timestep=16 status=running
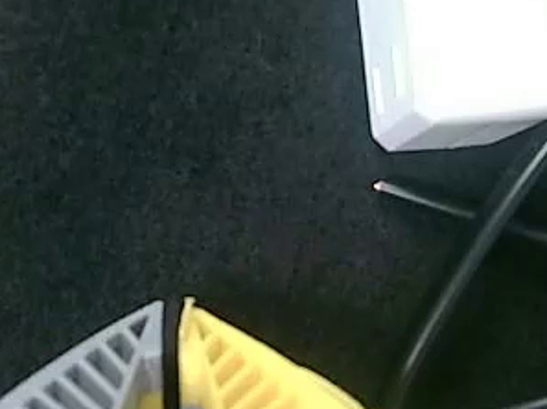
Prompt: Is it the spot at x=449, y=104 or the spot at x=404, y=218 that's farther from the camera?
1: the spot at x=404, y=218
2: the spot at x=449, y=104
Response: 1

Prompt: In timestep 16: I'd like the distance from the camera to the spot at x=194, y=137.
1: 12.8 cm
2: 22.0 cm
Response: 1

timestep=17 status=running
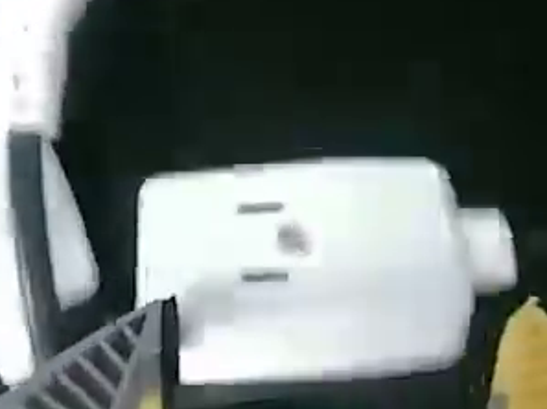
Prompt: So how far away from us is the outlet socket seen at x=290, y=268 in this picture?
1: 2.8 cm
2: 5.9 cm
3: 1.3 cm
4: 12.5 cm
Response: 4

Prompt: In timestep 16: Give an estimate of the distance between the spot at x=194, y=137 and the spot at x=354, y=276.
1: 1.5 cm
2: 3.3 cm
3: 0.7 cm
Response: 2

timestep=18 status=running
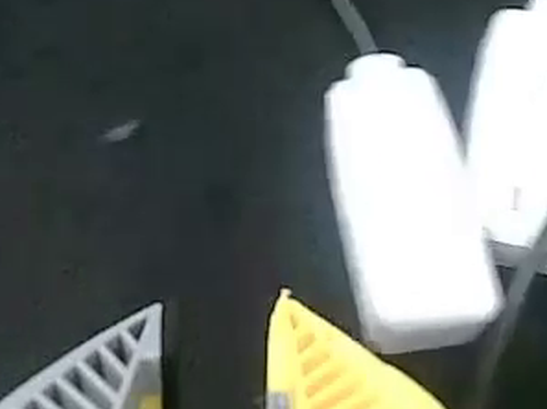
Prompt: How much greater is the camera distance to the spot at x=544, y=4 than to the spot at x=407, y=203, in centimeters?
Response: 2.6 cm

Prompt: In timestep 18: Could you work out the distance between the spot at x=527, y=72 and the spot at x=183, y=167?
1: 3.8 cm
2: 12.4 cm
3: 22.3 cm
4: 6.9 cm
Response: 4

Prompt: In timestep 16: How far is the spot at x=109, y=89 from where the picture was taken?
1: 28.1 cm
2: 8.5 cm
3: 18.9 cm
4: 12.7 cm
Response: 4

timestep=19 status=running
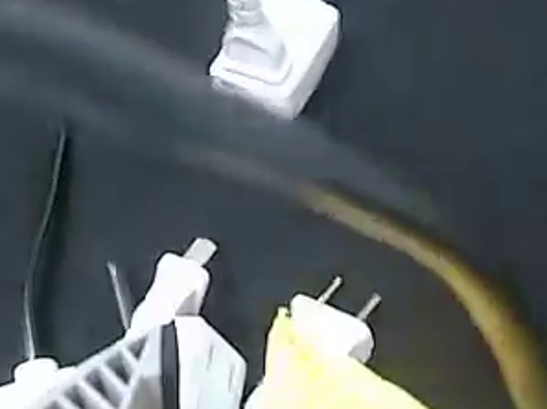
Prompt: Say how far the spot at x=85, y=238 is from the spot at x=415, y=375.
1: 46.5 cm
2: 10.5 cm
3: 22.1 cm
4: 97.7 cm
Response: 2

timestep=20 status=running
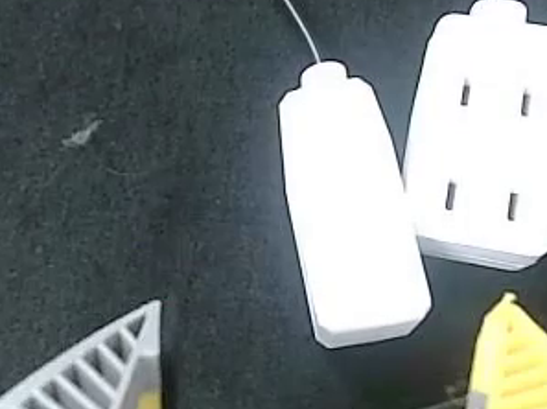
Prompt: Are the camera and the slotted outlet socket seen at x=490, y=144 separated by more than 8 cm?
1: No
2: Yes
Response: 2

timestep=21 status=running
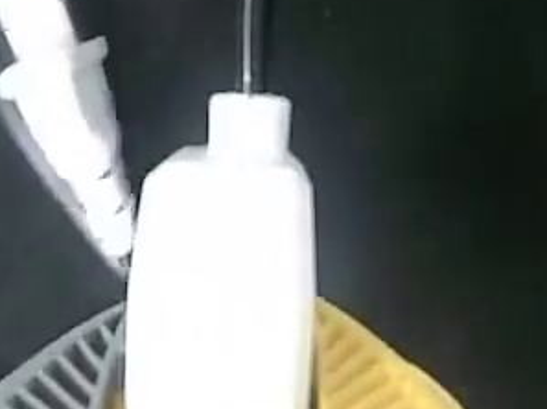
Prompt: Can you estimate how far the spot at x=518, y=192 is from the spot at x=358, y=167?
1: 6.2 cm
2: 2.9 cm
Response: 2

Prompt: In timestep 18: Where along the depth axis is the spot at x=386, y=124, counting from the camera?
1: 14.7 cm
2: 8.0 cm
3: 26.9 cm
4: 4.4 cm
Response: 1

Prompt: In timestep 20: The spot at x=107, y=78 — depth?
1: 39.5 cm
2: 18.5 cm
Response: 2

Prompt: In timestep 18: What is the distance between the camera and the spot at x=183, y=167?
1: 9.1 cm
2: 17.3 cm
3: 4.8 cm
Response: 2

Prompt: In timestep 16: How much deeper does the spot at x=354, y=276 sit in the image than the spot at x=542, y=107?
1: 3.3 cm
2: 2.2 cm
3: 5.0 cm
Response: 2

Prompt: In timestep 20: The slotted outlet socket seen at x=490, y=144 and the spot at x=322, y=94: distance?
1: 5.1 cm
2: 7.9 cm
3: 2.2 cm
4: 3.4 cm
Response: 4

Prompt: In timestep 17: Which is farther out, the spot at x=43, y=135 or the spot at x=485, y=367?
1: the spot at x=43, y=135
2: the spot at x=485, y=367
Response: 2

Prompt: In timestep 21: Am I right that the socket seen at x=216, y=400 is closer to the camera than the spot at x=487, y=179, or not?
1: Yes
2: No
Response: 1

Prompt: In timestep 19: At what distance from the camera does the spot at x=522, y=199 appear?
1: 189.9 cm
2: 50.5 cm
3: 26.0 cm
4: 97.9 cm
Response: 3

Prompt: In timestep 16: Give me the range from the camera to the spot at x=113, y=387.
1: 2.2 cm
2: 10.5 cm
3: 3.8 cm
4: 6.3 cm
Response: 2

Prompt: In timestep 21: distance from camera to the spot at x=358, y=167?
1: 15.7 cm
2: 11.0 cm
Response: 1

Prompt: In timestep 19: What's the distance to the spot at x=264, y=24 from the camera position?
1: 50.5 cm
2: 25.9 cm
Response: 2

